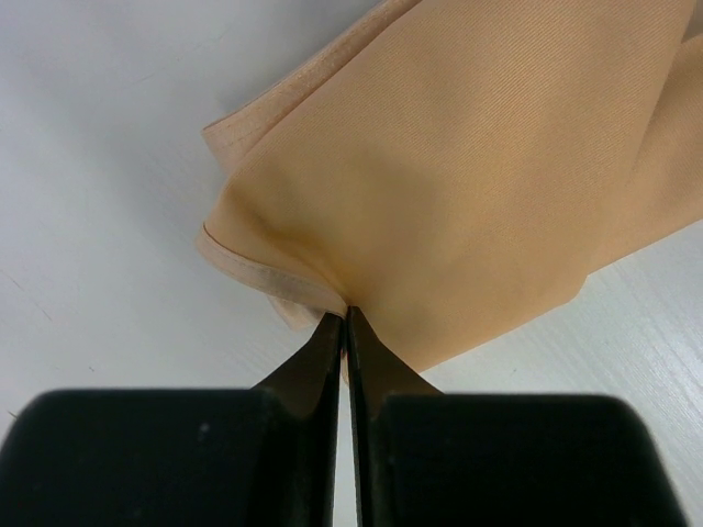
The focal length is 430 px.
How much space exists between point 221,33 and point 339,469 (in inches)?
7.20

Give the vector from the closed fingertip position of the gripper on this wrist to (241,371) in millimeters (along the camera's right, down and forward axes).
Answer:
(-44, 27, 34)

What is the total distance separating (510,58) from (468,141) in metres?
0.023

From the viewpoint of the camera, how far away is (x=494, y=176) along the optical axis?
0.126 meters

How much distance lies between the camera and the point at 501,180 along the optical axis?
0.415 ft

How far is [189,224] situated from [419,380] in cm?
11.0

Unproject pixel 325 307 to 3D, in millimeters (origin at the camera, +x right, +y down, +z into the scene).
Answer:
(-9, 13, 137)

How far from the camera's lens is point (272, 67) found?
0.434 ft

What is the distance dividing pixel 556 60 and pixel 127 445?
0.127 m

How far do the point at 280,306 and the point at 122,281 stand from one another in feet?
0.223

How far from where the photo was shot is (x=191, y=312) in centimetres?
17.5

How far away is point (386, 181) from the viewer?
0.127 meters

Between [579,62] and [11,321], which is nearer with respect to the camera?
[579,62]

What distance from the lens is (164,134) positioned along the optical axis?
146 millimetres

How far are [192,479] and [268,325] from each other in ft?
0.471

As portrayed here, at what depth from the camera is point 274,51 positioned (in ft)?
0.427

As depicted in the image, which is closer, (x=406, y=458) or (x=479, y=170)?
(x=406, y=458)

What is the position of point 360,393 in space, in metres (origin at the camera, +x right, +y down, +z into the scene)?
(0.002, 0.023, 0.079)

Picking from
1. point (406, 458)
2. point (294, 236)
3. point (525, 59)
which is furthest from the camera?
point (294, 236)

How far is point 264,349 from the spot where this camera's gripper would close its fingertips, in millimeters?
46

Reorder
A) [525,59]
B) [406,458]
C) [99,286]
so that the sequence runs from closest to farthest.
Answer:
[406,458] → [525,59] → [99,286]

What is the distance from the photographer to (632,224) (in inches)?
5.24

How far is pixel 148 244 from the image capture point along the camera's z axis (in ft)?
0.540

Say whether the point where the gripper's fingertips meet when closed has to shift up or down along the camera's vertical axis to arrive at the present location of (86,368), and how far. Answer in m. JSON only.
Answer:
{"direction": "down", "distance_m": 0.029}

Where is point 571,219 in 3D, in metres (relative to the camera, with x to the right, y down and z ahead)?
(0.067, -0.014, 0.131)

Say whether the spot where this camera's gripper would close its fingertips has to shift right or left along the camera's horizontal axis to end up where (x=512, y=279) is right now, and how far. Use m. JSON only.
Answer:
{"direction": "right", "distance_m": 0.055}

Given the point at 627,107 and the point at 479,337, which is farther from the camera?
the point at 479,337
